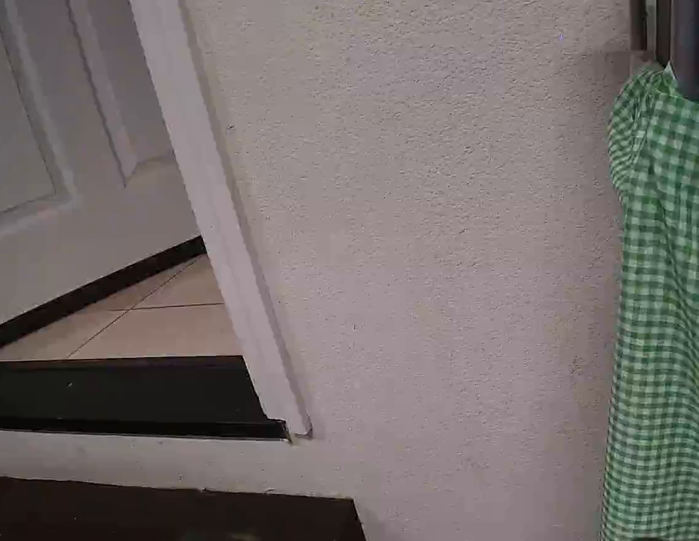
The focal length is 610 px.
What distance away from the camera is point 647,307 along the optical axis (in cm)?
26.2

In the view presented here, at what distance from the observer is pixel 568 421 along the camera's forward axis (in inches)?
26.16

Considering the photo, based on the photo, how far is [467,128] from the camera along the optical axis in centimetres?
57.8

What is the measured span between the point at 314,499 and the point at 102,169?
895 millimetres

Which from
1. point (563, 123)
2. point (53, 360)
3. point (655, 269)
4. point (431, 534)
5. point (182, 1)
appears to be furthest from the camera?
point (53, 360)

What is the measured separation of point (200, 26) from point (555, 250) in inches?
16.20

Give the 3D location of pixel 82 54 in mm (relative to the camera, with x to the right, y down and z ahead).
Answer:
(-554, -453, 1316)

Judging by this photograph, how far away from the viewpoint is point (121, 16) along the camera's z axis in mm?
1359

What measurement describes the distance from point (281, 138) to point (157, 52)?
15.0 centimetres

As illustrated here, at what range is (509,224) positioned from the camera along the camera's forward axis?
1.963 feet

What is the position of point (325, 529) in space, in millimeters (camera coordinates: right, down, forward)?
(-41, 345, 785)

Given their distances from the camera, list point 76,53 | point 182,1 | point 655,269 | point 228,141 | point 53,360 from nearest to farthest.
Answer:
point 655,269, point 182,1, point 228,141, point 53,360, point 76,53

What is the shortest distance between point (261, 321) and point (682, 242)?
0.554 meters

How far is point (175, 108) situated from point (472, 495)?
0.583m

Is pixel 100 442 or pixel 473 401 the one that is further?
pixel 100 442

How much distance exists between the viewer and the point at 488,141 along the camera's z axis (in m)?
0.576

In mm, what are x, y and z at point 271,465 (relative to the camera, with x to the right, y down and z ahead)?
(-119, 272, 852)

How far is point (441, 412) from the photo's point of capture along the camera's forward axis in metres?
0.718

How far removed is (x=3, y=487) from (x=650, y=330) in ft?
3.840

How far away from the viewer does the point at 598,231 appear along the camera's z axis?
0.570 m

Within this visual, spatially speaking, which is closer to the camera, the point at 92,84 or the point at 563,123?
the point at 563,123

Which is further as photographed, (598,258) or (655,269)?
(598,258)

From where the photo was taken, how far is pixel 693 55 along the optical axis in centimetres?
22.8
